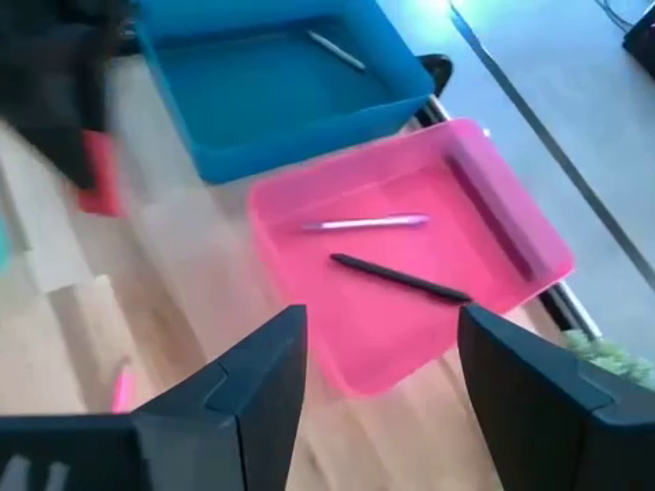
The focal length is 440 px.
how much to move the arm left or right and up or down so it lines up with the red eraser at x=97, y=199
Give it in millimeters. Answer in JSON. Count left and up as positive. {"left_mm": 133, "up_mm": 1}
how far in front of the tool tip is the red eraser at x=97, y=199, along the approach
Give it in millimeters. Answer in JSON. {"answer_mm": 113}
